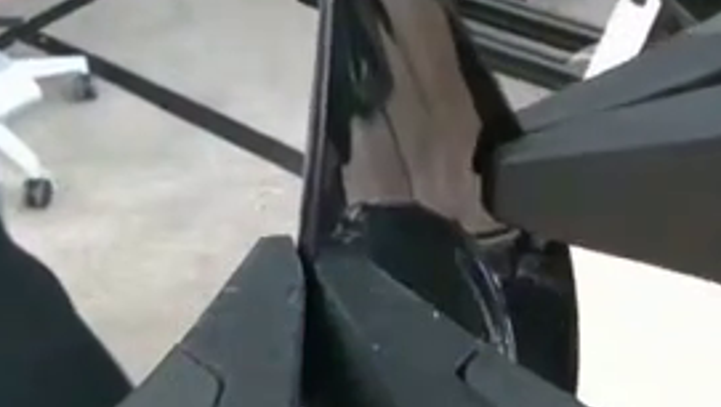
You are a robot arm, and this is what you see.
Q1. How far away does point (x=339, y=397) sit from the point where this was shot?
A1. 9 centimeters.

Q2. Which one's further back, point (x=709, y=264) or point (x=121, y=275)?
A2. Point (x=121, y=275).

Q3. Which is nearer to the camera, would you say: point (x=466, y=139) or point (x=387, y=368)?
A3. Point (x=387, y=368).

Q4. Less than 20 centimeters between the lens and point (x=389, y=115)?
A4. Yes.

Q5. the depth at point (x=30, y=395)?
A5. 63 centimeters.

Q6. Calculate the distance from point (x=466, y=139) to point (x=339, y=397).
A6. 5 centimeters.

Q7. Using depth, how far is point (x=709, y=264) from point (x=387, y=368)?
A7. 7 centimeters.

